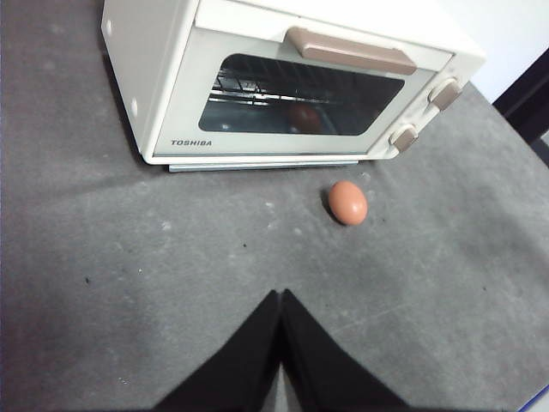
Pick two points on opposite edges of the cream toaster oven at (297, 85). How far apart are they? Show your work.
True size ≈ 39.2 cm
Edge pixels: (118, 85), (463, 85)
Size in the image = 463 - 118 = 345 px
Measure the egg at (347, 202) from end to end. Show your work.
True size ≈ 5.5 cm
Edge pixels: (332, 187), (363, 219)
Size in the image = sqrt((363 - 332)^2 + (219 - 187)^2) = 45 px
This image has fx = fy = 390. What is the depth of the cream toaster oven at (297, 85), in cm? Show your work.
Distance = focal length * true size / size in the image = 390 * 39.2 / 345 = 44.3 cm
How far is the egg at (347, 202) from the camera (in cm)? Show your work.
Distance = focal length * true size / size in the image = 390 * 5.5 / 45 = 47.7 cm
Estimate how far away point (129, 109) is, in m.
0.39
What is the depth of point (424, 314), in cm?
45.8
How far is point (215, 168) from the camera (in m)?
0.43
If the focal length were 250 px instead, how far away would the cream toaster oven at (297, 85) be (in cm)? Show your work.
Distance = focal length * true size / size in the image = 250 * 39.2 / 345 = 28.4 cm
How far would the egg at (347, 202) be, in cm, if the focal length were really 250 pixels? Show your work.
Distance = focal length * true size / size in the image = 250 * 5.5 / 45 = 30.6 cm
